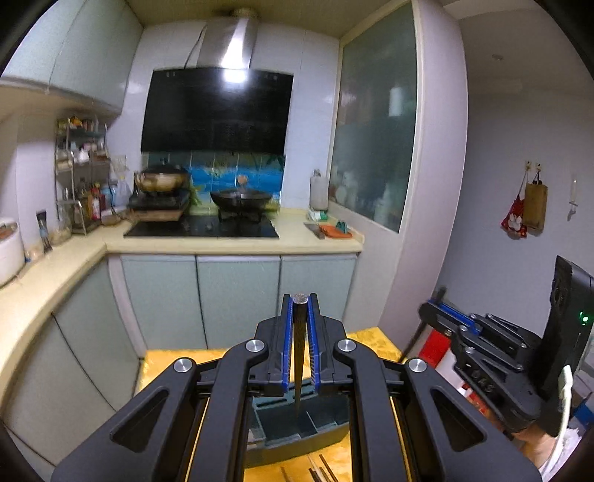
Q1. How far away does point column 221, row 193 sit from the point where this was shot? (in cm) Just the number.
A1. 101.1

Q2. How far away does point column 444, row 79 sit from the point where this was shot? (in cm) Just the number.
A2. 59.2

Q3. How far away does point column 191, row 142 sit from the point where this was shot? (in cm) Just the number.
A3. 106.5

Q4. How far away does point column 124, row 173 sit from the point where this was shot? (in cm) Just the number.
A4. 108.1

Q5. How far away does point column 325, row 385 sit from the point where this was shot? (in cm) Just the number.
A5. 6.2

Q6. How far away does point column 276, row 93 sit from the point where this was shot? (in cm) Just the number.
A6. 108.4

